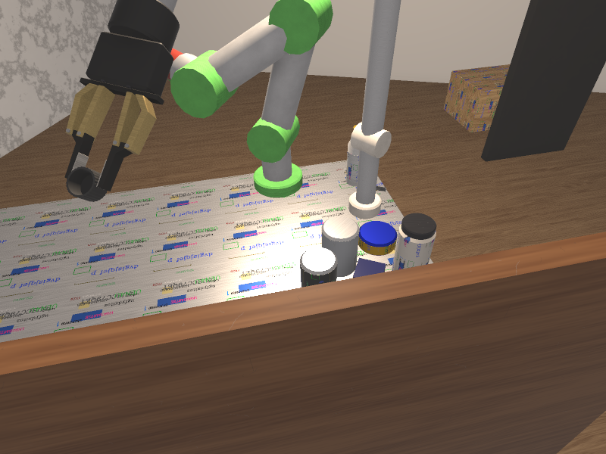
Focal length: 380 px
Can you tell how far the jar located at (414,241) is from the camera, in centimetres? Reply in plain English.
Measured from the camera, the jar located at (414,241) is 68.3 centimetres away.
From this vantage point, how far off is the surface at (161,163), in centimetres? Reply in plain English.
The depth of the surface at (161,163) is 272.7 centimetres.
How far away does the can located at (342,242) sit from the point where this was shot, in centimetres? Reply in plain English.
The can located at (342,242) lies at roughly 72.1 centimetres from the camera.
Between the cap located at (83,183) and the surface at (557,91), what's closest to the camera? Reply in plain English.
Between the cap located at (83,183) and the surface at (557,91), the lens is nearest to the cap located at (83,183).
